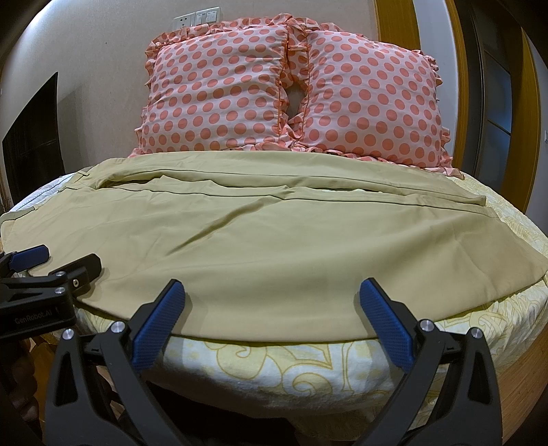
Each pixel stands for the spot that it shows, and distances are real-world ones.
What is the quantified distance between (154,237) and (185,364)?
0.352 ft

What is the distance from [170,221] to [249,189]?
10.0 centimetres

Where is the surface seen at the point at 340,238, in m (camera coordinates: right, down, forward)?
(0.051, 0.011, 0.153)

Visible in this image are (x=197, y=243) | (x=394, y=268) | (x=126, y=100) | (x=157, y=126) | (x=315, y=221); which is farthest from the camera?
(x=126, y=100)

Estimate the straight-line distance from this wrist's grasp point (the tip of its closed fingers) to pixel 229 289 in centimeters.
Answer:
3.2

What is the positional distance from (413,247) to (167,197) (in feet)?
0.805

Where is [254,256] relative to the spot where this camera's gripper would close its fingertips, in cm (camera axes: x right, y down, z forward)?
(-1.3, -1.6, 0.7)

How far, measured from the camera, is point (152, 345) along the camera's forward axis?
0.065 meters

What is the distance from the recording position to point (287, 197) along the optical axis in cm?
21.9

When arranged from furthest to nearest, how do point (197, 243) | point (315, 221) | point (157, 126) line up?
point (157, 126), point (315, 221), point (197, 243)

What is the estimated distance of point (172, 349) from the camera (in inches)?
3.11

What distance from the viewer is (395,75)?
13.32 inches

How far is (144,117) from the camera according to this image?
45.9 cm

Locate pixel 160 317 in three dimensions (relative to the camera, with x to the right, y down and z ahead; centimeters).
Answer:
(-4.9, 4.1, 7.7)

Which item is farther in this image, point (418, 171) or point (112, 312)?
point (418, 171)

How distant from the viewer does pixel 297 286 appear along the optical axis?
110 millimetres

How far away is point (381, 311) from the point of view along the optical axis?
0.080 metres

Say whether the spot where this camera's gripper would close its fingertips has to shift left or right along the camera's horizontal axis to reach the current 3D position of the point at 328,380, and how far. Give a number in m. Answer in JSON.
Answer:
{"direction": "right", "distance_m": 0.023}

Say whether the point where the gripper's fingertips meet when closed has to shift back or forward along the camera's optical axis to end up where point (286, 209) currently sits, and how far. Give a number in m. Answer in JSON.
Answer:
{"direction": "forward", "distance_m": 0.065}

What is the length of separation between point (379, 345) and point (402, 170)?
0.362m

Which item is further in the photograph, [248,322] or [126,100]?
[126,100]

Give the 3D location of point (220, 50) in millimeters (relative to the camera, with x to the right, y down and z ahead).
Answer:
(-132, -444, 390)

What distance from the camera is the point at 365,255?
0.410 feet

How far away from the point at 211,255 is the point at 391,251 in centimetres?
12.2

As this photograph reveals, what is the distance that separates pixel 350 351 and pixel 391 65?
22.20 inches

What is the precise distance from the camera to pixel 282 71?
0.432m

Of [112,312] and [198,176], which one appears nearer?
[112,312]
